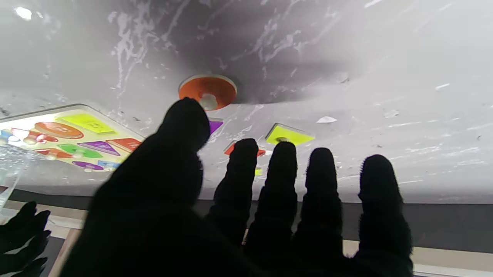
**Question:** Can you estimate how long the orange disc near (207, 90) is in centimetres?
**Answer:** 4.8

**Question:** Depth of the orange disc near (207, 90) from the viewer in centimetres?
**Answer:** 16.4

